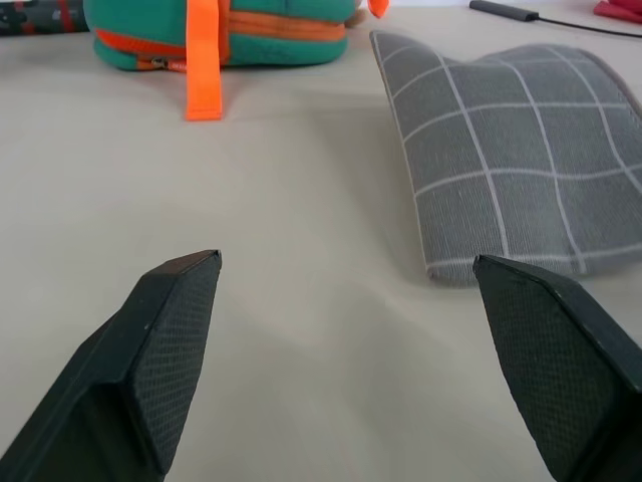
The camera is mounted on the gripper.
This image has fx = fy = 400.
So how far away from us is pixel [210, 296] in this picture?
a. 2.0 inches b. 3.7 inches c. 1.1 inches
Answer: b. 3.7 inches
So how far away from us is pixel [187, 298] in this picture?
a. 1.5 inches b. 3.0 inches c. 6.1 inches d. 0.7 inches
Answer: b. 3.0 inches
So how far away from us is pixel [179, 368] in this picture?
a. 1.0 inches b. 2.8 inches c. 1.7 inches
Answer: b. 2.8 inches
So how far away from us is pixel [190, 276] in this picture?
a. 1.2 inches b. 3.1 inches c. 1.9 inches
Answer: b. 3.1 inches
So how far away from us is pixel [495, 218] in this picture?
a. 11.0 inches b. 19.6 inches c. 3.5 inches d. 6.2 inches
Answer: d. 6.2 inches
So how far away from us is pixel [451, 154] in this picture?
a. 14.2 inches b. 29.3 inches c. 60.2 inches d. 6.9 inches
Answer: d. 6.9 inches
